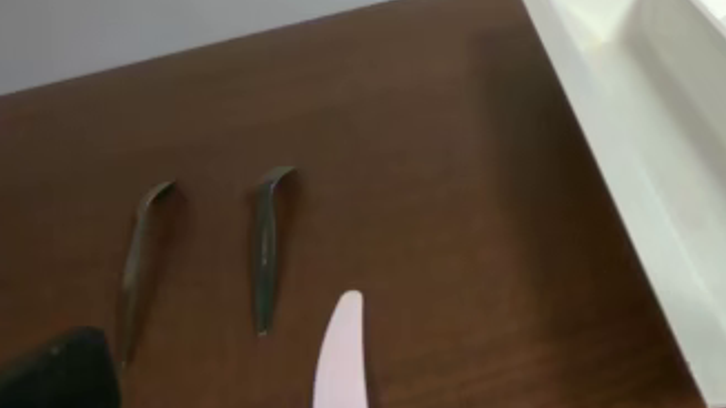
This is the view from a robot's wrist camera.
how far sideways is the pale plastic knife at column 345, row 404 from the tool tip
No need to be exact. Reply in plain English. The left/right displacement of the pale plastic knife at column 345, row 404 relative to the tool tip is 5 centimeters to the left.
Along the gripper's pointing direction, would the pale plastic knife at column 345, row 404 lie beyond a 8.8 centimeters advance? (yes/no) Yes
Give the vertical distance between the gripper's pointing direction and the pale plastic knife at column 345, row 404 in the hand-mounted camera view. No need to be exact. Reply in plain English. According to the wrist camera, the pale plastic knife at column 345, row 404 sits relative to the claw's center line at 16 centimeters down.
